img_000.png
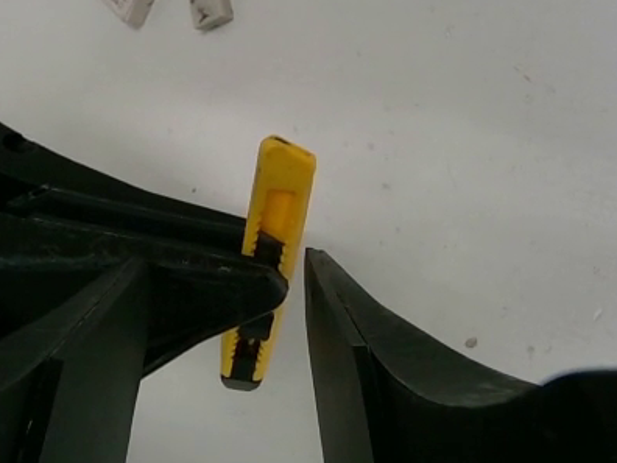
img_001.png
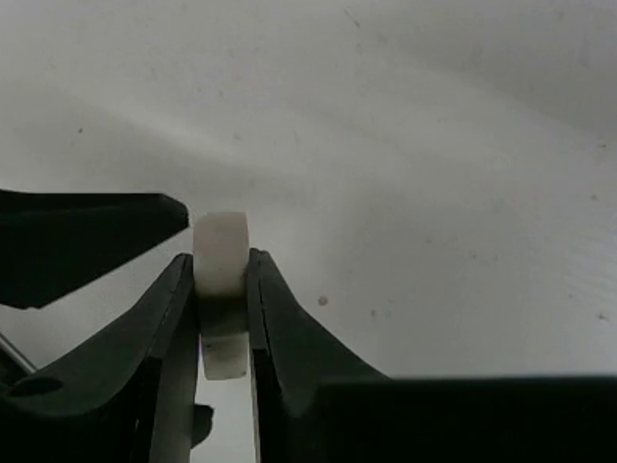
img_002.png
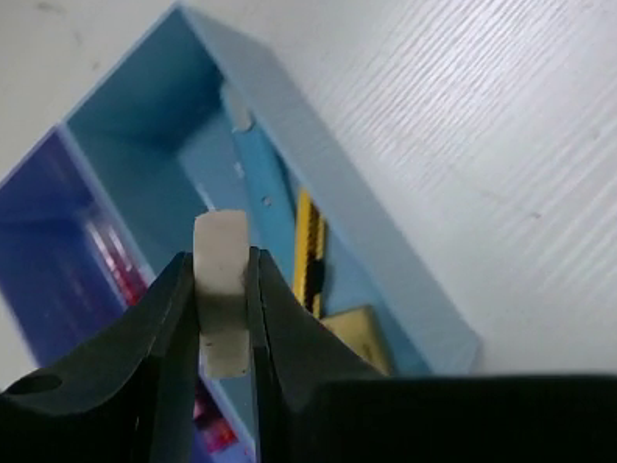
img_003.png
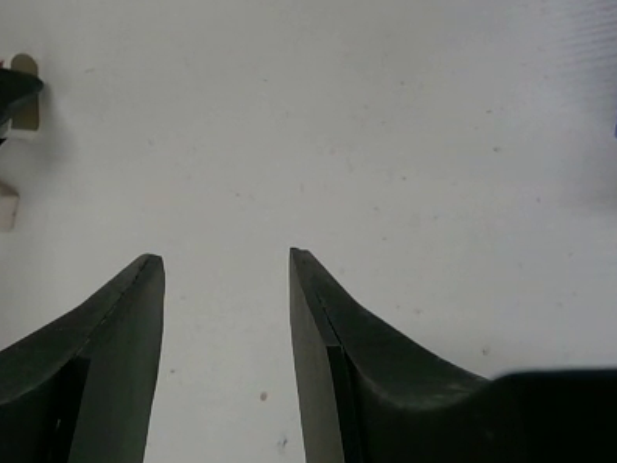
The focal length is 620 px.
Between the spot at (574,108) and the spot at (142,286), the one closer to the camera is the spot at (142,286).
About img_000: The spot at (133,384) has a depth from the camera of thirteen centimetres.
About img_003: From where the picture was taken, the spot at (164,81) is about thirty-eight centimetres away.
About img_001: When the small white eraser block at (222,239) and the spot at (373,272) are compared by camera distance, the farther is the spot at (373,272).
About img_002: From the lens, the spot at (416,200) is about twenty-seven centimetres away.
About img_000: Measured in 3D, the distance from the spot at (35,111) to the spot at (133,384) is thirty-seven centimetres.
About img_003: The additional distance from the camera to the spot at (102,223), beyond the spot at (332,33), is ten centimetres.
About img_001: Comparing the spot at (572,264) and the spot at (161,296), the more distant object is the spot at (572,264).
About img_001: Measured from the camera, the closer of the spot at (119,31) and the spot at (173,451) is the spot at (173,451).
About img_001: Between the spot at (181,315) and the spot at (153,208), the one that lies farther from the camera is the spot at (153,208).
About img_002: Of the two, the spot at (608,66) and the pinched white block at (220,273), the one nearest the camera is the pinched white block at (220,273).
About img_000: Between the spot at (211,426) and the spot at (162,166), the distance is sixteen centimetres.
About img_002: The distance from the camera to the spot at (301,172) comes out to twenty-one centimetres.
